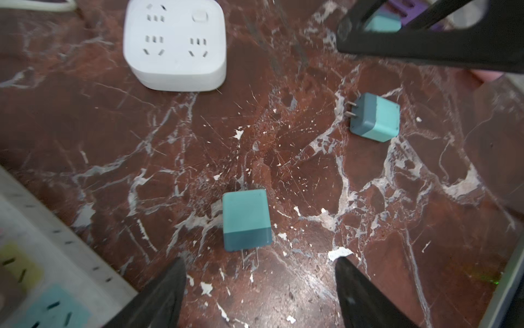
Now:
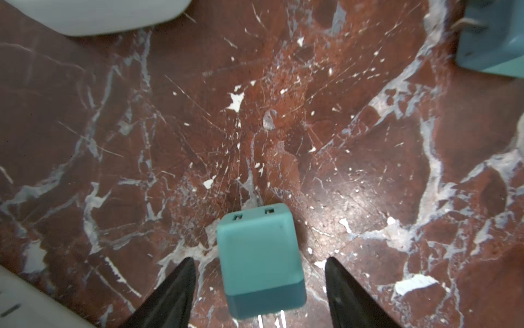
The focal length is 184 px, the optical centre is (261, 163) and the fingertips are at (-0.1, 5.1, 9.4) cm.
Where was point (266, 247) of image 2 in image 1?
[251, 206]
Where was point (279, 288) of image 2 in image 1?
[256, 230]
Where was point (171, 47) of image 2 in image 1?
[206, 103]
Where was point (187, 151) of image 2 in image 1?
[207, 157]
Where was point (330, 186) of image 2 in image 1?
[288, 186]
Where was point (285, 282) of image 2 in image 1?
[260, 226]
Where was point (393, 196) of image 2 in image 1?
[324, 196]
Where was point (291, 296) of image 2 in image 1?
[263, 236]
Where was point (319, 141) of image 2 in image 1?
[283, 160]
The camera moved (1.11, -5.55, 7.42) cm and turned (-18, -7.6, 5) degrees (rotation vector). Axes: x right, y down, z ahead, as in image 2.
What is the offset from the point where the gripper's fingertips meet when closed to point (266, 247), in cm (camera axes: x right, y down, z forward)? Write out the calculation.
Match in image 1: (251, 206)
Lens distortion: small
Corrected for the turn = (251, 206) rotated by (18, 7.6, -5) degrees = (277, 147)
Shift in y = 147 − 247 = -100 px
Pixels from centre = 147 − 163 = -16 px
Depth = (focal length × move down − pixels from centre × move ahead) / shift = (184 × (-5.55) − (-16) × 7.42) / (-100) = (-1021.2 − (-118.72)) / (-100) = -902.48 / (-100) = 9.0 cm
Right of the camera ≈ 0.3 cm
Down from the camera ≈ 3.8 cm
From the fingertips = (right, down, depth) − fingertips = (0.3, 3.8, 9.0) − (-0.1, 5.1, 9.4) = (0.4, -1.3, -0.4) cm
Between the fingers? maybe
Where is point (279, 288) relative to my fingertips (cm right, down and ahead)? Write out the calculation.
Match in image 1: (256, 230)
Lens distortion: small
Corrected for the turn = (256, 230) rotated by (18, 7.6, -5) degrees = (283, 169)
Shift in y = 169 − 288 = -119 px
Pixels from centre = 169 − 163 = 6 px
Depth = (focal length × move down − pixels from centre × move ahead) / shift = (184 × (-5.55) − 6 × 7.42) / (-119) = (-1021.2 − 44.52) / (-119) = -1065.72 / (-119) = 9.0 cm
Right of the camera ≈ 0.9 cm
Down from the camera ≈ 5.8 cm
From the fingertips = (right, down, depth) − fingertips = (0.9, 5.8, 9.0) − (-0.1, 5.1, 9.4) = (1.0, 0.7, -0.4) cm
Between the fingers? yes
